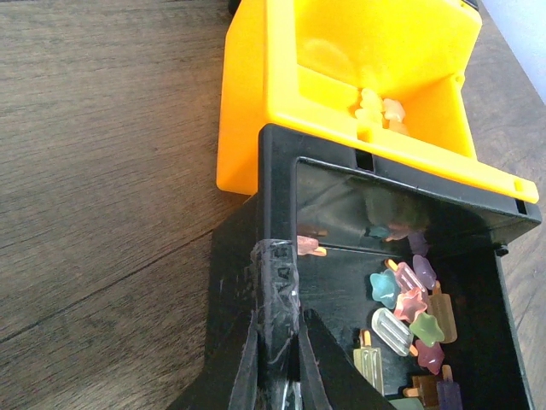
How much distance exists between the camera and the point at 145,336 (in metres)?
0.130

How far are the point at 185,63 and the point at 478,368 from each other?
235mm

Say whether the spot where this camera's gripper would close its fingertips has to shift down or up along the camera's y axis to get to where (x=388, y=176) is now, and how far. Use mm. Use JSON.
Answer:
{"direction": "up", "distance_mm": 45}

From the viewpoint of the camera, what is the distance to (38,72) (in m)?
0.145

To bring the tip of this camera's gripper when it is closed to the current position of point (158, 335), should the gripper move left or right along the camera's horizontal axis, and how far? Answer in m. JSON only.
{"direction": "left", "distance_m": 0.048}

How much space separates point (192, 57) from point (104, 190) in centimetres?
9.7

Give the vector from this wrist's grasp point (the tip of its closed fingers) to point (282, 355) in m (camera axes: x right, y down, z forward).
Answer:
(0.001, -0.001, -0.018)

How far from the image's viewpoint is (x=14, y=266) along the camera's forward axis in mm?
117

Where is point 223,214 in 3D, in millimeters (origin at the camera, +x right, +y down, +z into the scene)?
(-26, 3, 167)

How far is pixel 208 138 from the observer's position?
178 mm

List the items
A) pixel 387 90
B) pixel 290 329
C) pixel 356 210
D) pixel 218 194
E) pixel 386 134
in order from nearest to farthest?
pixel 290 329
pixel 386 134
pixel 356 210
pixel 218 194
pixel 387 90

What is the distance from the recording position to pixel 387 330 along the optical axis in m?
0.182

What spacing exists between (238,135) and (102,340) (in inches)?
3.66

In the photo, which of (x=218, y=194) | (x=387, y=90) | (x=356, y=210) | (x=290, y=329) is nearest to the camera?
(x=290, y=329)

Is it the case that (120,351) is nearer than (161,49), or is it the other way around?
(120,351)

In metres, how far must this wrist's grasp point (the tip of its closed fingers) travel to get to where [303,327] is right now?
0.019

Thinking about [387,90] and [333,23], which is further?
[387,90]

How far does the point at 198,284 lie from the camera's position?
148mm

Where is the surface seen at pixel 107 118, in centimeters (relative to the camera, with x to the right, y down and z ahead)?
(-7.8, -4.1, 15.3)

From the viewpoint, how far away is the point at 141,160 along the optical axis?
0.506 feet

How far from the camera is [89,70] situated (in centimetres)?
15.7

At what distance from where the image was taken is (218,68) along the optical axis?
7.82 inches

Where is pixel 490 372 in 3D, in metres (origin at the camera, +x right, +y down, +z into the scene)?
(0.114, 0.088, 0.176)

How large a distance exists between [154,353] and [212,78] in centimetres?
14.7

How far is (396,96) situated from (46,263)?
0.233 metres

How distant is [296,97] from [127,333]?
10.6 centimetres

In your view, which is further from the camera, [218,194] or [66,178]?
[218,194]
